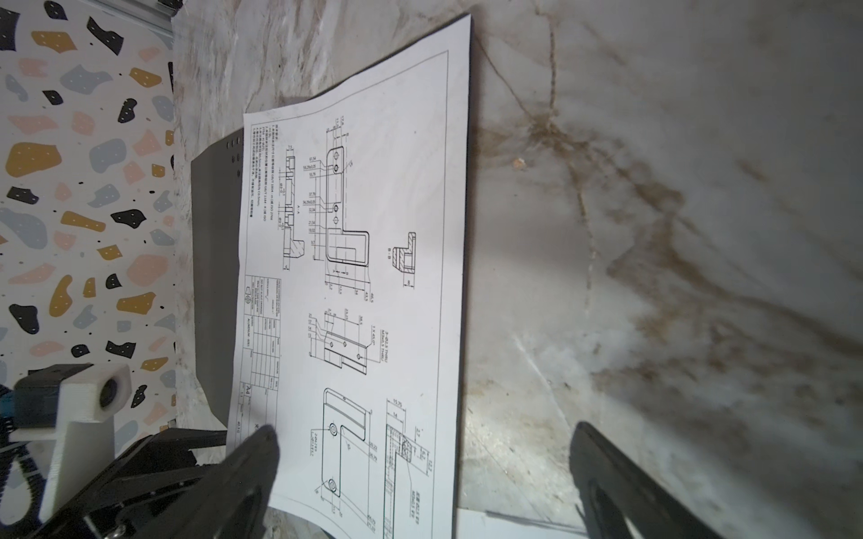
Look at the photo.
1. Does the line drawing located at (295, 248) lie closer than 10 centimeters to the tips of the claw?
no
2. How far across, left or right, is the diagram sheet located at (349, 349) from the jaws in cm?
4.9 centimeters to the left
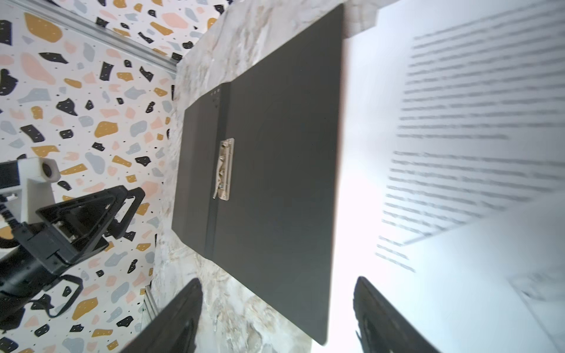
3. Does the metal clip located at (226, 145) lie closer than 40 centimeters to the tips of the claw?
yes
